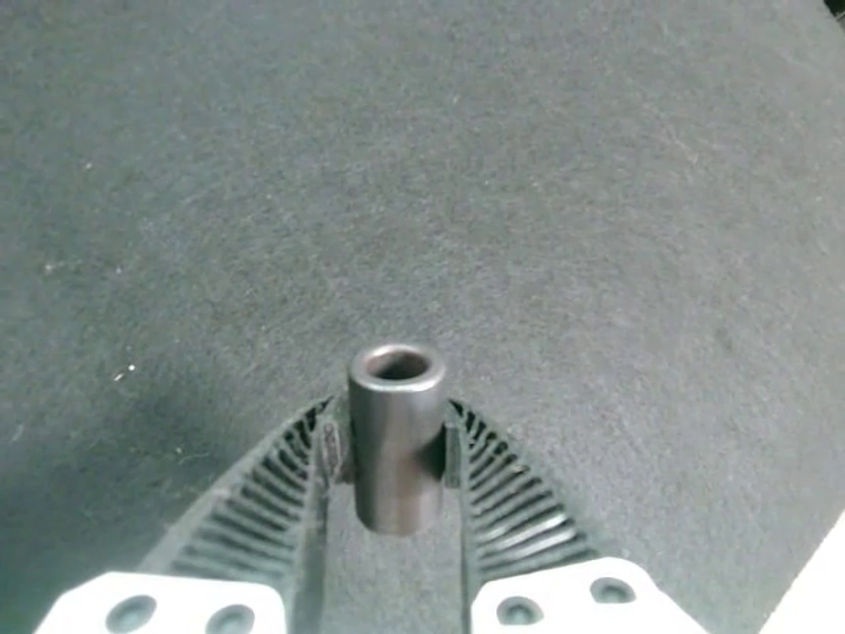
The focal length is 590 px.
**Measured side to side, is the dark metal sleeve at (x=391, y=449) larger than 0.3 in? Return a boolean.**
True

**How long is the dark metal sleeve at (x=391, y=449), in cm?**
Approx. 4.1 cm

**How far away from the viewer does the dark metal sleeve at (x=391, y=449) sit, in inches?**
Approx. 4.7 in

